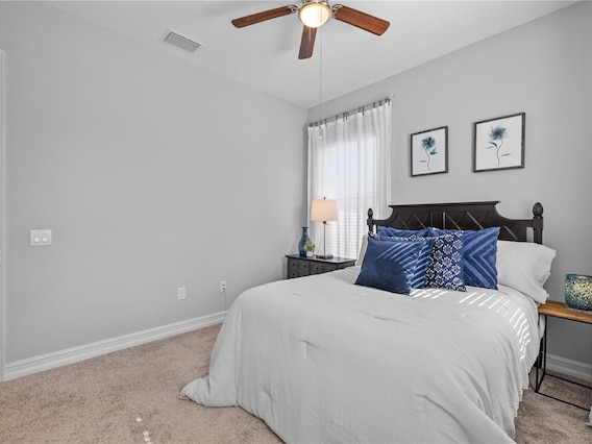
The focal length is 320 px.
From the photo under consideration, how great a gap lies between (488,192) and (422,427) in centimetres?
232

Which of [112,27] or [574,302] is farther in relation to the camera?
[112,27]

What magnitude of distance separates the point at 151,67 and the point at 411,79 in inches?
103

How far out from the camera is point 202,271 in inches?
135

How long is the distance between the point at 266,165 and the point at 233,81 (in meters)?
1.03

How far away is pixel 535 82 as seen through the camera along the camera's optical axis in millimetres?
2600

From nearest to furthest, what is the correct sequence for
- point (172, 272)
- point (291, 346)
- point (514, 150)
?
point (291, 346) → point (514, 150) → point (172, 272)

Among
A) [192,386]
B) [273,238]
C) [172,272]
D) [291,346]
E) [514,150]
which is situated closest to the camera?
[291,346]

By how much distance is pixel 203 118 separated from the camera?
344cm

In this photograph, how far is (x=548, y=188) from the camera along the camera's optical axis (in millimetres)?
2530

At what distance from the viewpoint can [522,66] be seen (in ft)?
8.75

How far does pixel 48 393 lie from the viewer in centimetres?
214

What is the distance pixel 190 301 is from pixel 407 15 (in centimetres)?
329

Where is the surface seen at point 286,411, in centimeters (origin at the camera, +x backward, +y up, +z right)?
(-164, -97, -5)

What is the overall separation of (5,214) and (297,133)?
324cm

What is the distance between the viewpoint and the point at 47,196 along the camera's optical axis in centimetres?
248

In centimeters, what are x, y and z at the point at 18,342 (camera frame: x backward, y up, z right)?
(-236, -90, -207)

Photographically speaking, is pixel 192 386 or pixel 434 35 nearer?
pixel 192 386

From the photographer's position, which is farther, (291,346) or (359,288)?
(359,288)

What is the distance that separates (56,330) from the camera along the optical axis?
2.53m

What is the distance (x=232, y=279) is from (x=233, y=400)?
6.04 feet

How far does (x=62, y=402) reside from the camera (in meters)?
2.04

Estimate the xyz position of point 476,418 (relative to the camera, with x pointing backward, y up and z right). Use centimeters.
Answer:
(-109, -67, 62)
